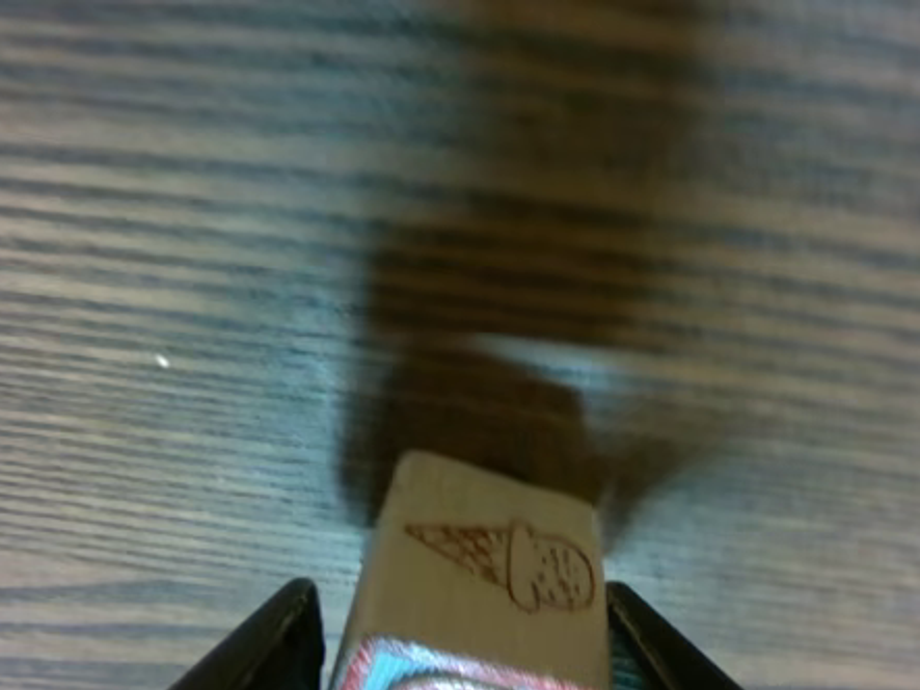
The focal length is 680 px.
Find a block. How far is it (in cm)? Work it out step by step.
Pixel: (470, 668)
Endpoints: (357, 595), (608, 662)
Size in pixels = sqrt((608 - 357)**2 + (662 - 595)**2) = 260 px
Physical size ~ 3.0 cm
Distance from the camera = focal length * physical size / size in pixels = 680 * 3.0 / 260 = 7.8 cm
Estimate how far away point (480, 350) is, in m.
0.087
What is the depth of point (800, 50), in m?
0.065
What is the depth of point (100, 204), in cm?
8.1
